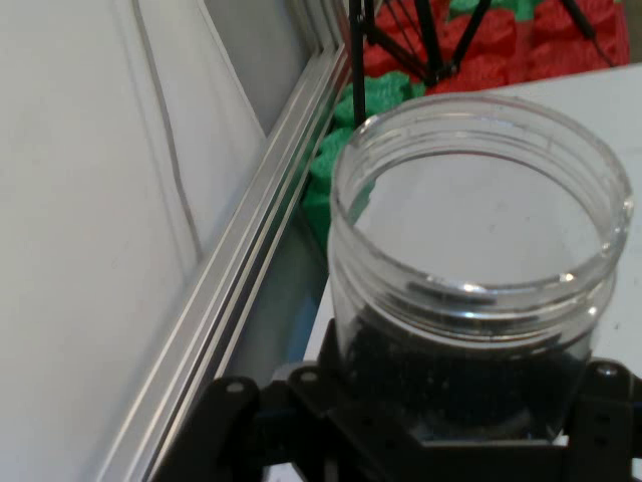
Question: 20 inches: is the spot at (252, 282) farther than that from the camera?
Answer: yes

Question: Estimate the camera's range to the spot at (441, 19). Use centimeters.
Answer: 115.8 centimeters

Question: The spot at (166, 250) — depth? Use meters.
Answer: 0.712 meters

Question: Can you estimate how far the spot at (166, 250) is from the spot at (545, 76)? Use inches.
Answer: 22.3 inches

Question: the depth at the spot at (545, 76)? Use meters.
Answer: 0.854 meters

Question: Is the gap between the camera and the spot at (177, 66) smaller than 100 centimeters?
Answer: yes

